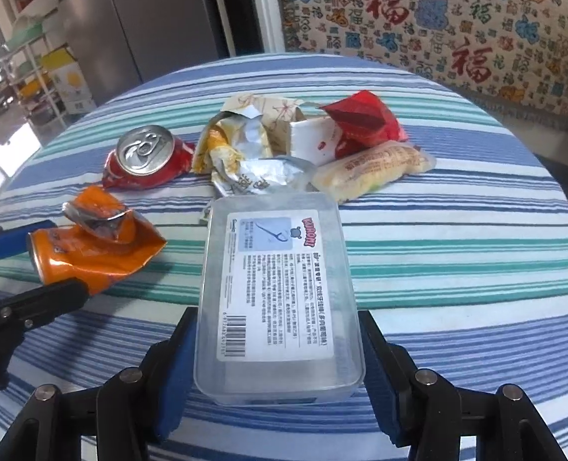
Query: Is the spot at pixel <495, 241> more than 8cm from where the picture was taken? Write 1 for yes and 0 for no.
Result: 1
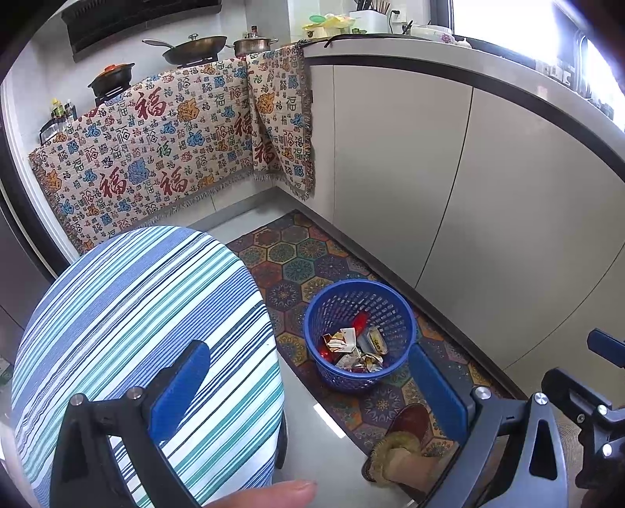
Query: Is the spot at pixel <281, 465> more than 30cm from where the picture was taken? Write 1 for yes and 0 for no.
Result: 1
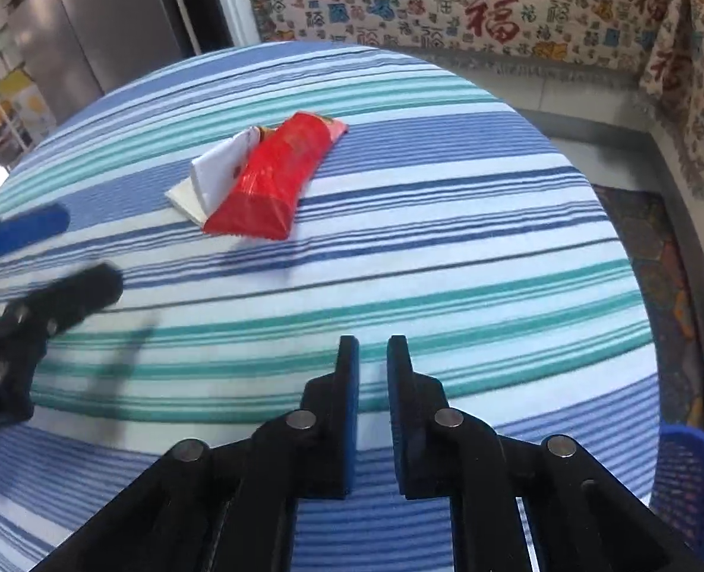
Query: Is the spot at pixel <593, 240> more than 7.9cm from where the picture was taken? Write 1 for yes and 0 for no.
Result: 1
